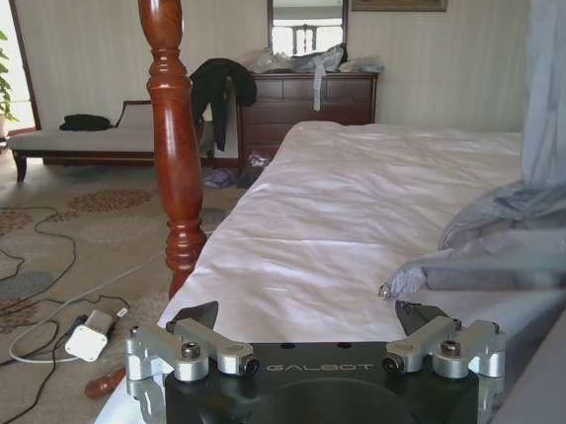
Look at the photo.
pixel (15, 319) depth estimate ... 144 cm
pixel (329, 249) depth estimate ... 49 cm
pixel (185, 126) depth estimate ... 81 cm
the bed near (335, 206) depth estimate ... 66 cm
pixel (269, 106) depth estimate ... 330 cm
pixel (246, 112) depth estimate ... 334 cm
